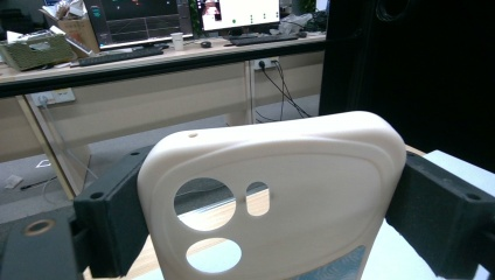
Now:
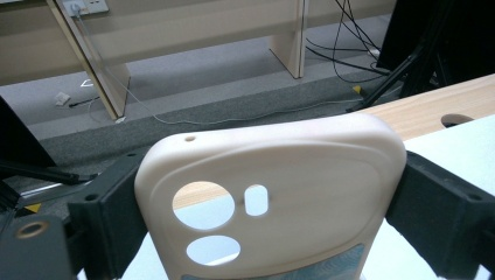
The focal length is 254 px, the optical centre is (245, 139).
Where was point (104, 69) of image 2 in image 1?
[65, 151]
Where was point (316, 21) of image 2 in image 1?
[263, 101]
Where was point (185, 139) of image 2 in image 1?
on the gripper
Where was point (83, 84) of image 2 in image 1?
[39, 165]
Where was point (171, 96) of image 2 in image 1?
hidden
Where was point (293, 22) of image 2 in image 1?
[244, 103]
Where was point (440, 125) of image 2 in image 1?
hidden
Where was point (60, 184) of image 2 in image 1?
out of view
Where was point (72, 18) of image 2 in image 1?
[39, 107]
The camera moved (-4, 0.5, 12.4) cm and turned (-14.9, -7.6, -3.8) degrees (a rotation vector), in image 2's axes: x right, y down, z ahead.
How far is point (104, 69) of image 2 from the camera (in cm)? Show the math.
Match in image 1: (65, 151)
Lens distortion: small
With the camera's turn undone = (65, 151) rotated by (14.9, 7.6, 3.8) degrees = (109, 75)
Shift in y = 75 - 69 = 6 px, too small to triangulate
Estimated depth ~ 137.0 cm
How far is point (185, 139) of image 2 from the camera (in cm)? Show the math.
Match in image 1: it moves with the camera, so can't triangulate
Estimated depth ~ 6.9 cm
